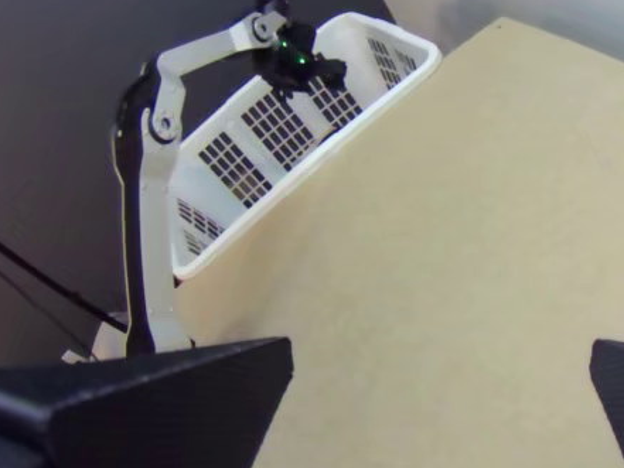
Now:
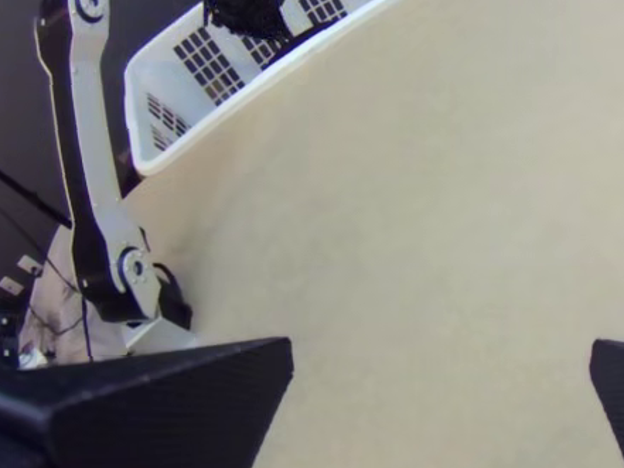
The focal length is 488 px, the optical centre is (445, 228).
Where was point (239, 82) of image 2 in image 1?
[265, 183]
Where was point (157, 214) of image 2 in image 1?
[198, 314]
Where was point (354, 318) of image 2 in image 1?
[385, 401]
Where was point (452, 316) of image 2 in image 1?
[472, 392]
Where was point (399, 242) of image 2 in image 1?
[421, 329]
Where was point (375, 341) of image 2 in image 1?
[405, 420]
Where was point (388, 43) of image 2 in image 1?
[397, 139]
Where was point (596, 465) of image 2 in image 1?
out of view
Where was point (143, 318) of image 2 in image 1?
hidden
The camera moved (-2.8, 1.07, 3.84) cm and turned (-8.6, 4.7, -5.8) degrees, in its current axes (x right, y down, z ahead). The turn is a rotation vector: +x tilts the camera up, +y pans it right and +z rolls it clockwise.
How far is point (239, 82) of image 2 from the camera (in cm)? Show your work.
Match in image 1: (265, 183)
Lens distortion: too large to triangulate
Depth by eye ≈ 95.5 cm
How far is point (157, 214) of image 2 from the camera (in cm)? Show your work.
Match in image 1: (198, 314)
Lens distortion: too large to triangulate
Depth by eye ≈ 56.1 cm
